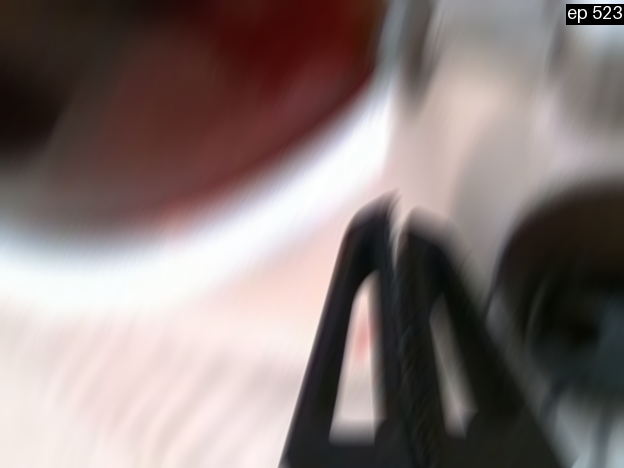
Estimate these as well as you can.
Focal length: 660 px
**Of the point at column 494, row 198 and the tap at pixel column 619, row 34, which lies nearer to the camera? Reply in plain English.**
It's the tap at pixel column 619, row 34.

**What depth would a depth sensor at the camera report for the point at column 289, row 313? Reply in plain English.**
39.8 centimetres, roughly.

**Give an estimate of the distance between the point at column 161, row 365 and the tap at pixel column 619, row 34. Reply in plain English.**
It comes to 36.2 centimetres.

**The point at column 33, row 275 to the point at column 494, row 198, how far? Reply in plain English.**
27.6 centimetres or so.

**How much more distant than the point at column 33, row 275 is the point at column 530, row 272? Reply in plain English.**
Around 4.1 centimetres deeper.

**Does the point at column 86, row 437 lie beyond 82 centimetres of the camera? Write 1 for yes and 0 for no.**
0

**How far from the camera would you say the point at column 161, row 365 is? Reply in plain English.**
42.0 centimetres, roughly.

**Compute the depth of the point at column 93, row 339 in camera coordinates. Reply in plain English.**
Looks like 44.4 centimetres.

